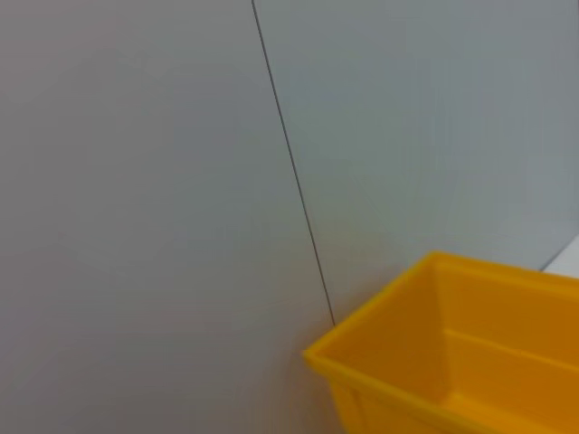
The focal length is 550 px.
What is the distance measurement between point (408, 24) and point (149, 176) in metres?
0.231

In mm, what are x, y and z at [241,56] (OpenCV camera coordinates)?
(-24, -93, 314)

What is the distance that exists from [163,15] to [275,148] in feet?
0.325

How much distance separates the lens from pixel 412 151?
1.388 feet

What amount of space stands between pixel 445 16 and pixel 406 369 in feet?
0.878

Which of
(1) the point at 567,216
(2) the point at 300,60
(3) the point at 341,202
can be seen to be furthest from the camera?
(1) the point at 567,216

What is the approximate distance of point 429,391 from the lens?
40.9cm

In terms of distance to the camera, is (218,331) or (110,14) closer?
(110,14)

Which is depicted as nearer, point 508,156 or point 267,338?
point 267,338

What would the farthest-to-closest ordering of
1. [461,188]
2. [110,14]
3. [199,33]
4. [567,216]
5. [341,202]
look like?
1. [567,216]
2. [461,188]
3. [341,202]
4. [199,33]
5. [110,14]

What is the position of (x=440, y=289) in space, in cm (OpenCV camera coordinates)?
(11.5, 5.2, 40.5)

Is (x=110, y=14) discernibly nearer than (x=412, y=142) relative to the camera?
Yes

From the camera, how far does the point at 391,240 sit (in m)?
0.419

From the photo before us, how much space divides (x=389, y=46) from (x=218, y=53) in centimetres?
14.5

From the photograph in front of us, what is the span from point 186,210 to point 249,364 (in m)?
0.109

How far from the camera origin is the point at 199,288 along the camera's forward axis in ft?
1.027

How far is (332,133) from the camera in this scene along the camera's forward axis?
14.45 inches

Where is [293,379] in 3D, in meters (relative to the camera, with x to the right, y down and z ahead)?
(0.007, 0.107, 0.368)

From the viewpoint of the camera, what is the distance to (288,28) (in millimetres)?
333

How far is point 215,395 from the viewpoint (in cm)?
32.9

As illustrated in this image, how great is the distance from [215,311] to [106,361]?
0.067 meters

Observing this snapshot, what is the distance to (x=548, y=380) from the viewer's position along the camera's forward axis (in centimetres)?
36.6

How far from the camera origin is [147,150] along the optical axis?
0.284 metres
